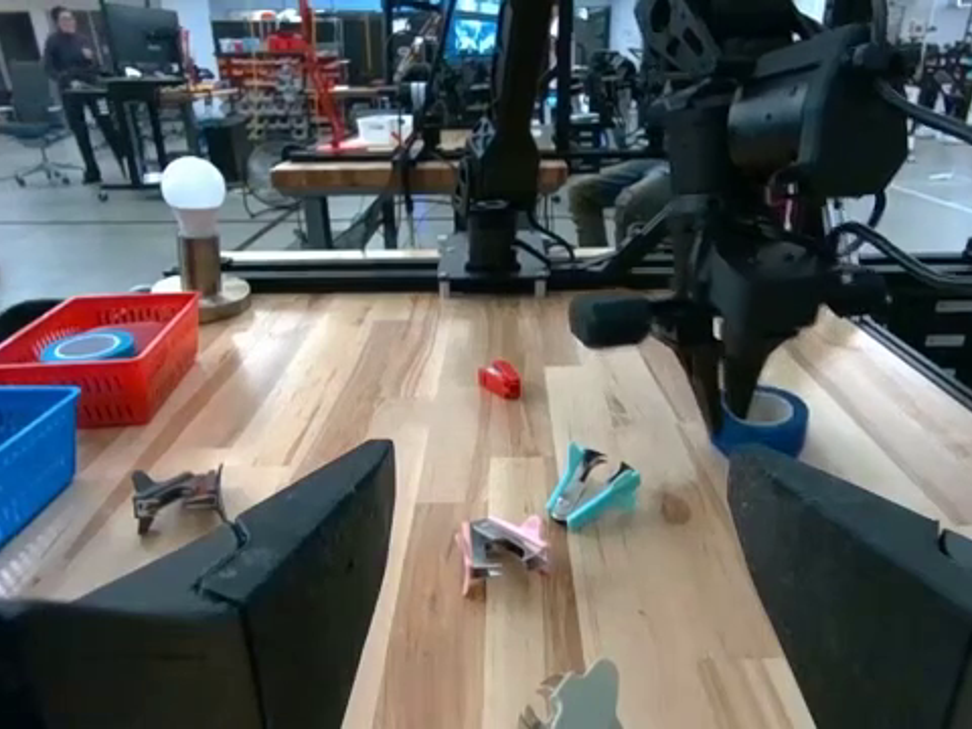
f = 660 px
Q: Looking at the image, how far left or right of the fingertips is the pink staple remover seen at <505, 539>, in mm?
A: 12 millimeters to the left
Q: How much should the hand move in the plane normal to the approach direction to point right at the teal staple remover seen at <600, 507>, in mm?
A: 42 millimeters to the right, 145 millimeters down
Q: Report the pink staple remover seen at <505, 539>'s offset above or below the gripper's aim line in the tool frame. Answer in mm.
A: 143 millimeters down
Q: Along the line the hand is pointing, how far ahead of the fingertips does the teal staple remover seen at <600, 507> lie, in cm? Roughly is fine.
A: Approximately 23 centimeters
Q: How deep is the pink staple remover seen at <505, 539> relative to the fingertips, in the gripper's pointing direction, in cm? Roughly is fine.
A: Approximately 19 centimeters
